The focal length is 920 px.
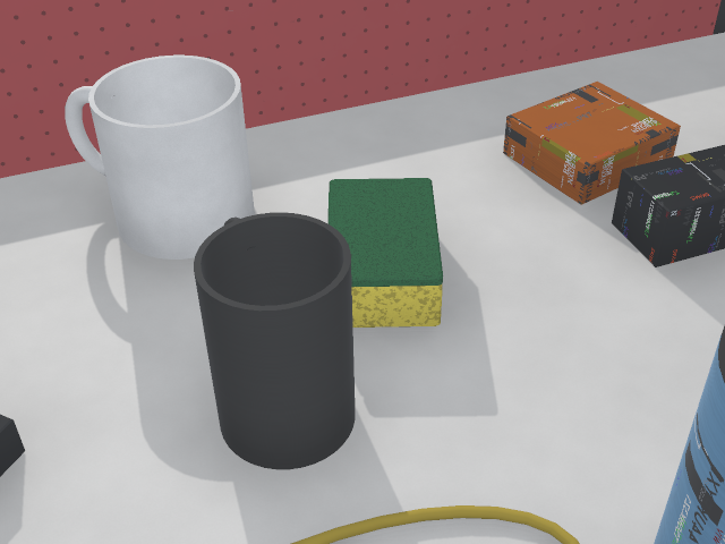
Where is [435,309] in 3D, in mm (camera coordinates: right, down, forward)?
(39, 20, 486)

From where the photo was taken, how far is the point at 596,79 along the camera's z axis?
70.8 centimetres

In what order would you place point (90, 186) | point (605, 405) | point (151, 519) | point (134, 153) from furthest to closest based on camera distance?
1. point (90, 186)
2. point (134, 153)
3. point (605, 405)
4. point (151, 519)

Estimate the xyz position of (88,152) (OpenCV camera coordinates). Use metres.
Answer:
(-0.171, -0.075, 0.575)

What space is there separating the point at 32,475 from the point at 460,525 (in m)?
0.196

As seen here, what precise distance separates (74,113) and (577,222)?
0.315 metres

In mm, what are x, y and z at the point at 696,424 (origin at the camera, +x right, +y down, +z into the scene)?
(103, 47, 283)

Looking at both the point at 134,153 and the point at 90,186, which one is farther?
the point at 90,186

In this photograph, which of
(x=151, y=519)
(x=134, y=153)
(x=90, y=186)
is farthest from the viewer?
(x=90, y=186)

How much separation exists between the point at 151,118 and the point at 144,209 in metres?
0.076

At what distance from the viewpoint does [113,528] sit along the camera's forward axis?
1.311 ft

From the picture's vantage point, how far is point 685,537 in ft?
0.958

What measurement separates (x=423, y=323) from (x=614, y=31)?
0.824m

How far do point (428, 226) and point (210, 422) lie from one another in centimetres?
16.0

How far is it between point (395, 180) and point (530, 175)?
0.373 feet

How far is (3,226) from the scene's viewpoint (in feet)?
1.876

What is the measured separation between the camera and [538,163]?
60.0 cm

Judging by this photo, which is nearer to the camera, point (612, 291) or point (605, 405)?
point (605, 405)

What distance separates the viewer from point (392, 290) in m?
0.477

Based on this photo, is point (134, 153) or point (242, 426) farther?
point (134, 153)

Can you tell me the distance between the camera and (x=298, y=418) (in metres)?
0.402

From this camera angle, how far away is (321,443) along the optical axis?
0.419m

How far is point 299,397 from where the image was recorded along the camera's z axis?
39.4cm
